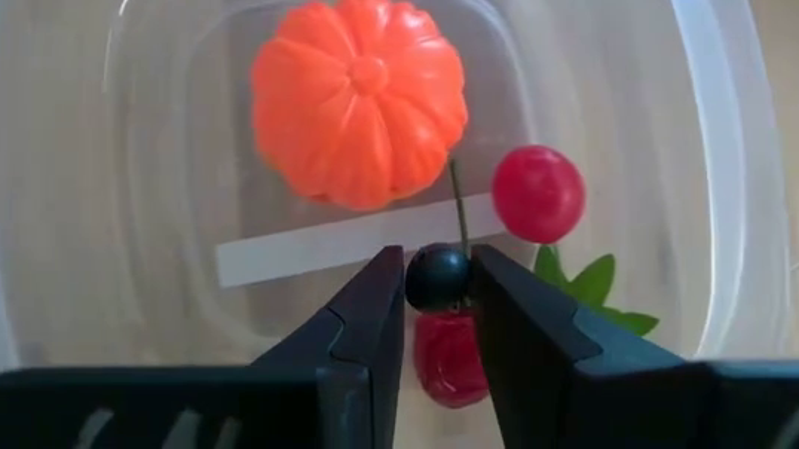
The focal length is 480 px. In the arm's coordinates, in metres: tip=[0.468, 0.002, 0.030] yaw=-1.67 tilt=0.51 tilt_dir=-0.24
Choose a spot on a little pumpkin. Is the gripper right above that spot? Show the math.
Little pumpkin: pixel (360, 107)
Where the gripper would land: (443, 266)
Offset right in the image: about -0.019 m
Offset up in the image: about 0.034 m
Image right, in the arm's axes = (cos(yaw), sin(yaw)) = (cos(-1.67), sin(-1.67)) = (-0.099, -0.995)
Image up, in the arm's axes = (-sin(yaw), cos(yaw)) = (0.995, -0.099)
Move = offset right * image right + offset up * image up = -0.019 * (-0.099, -0.995) + 0.034 * (0.995, -0.099) = (0.036, 0.016) m
Target = tip + move = (0.468, 0.002) + (0.036, 0.016) = (0.504, 0.018) m
Distance to move = sqrt(0.036^2 + 0.016^2) = 0.039 m
Lined up (within 0.02 m)? 0.039 >= 0.02, so no
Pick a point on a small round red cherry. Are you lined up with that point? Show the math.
Small round red cherry: pixel (538, 179)
Where the gripper would land: (443, 266)
Offset right in the image: about 0.029 m
Offset up in the image: about 0.024 m
Image right, in the arm's axes = (cos(yaw), sin(yaw)) = (cos(-1.67), sin(-1.67)) = (-0.099, -0.995)
Image up, in the arm's axes = (-sin(yaw), cos(yaw)) = (0.995, -0.099)
Move = offset right * image right + offset up * image up = 0.029 * (-0.099, -0.995) + 0.024 * (0.995, -0.099) = (0.021, -0.031) m
Target = tip + move = (0.468, 0.002) + (0.021, -0.031) = (0.489, -0.029) m
Distance to move = sqrt(0.021^2 + (-0.031)^2) = 0.037 m
Lined up (within 0.02 m)? 0.037 >= 0.02, so no
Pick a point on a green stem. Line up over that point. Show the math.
Green stem: pixel (455, 179)
Where the gripper would land: (443, 266)
Offset right in the image: about 0.009 m
Offset up in the image: about 0.025 m
Image right, in the arm's axes = (cos(yaw), sin(yaw)) = (cos(-1.67), sin(-1.67)) = (-0.099, -0.995)
Image up, in the arm's axes = (-sin(yaw), cos(yaw)) = (0.995, -0.099)
Move = offset right * image right + offset up * image up = 0.009 * (-0.099, -0.995) + 0.025 * (0.995, -0.099) = (0.024, -0.011) m
Target = tip + move = (0.468, 0.002) + (0.024, -0.011) = (0.492, -0.009) m
Distance to move = sqrt(0.024^2 + (-0.011)^2) = 0.026 m
Lined up to begin with (within 0.02 m)? 0.026 >= 0.02, so no
